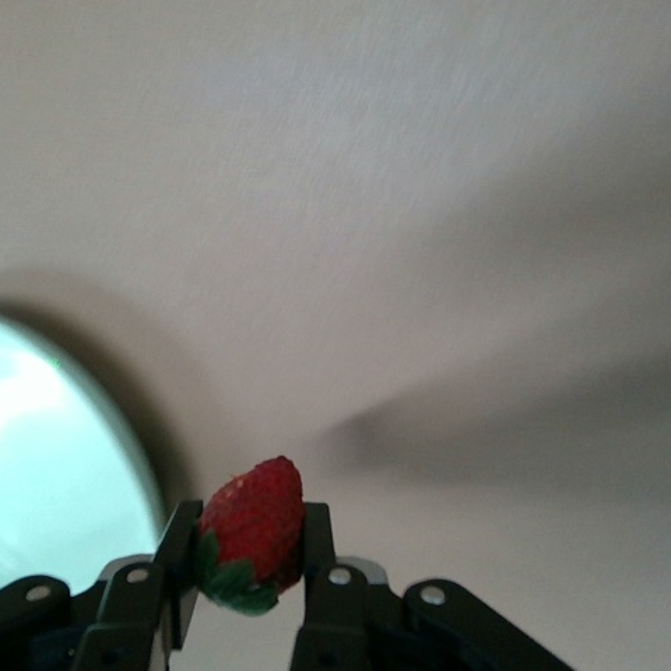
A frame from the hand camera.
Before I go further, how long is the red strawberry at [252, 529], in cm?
Measured end to end, the red strawberry at [252, 529] is approximately 4 centimetres.
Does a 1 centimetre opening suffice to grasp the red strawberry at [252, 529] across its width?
Nope.
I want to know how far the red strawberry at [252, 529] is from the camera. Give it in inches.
The red strawberry at [252, 529] appears at a camera distance of 5 inches.
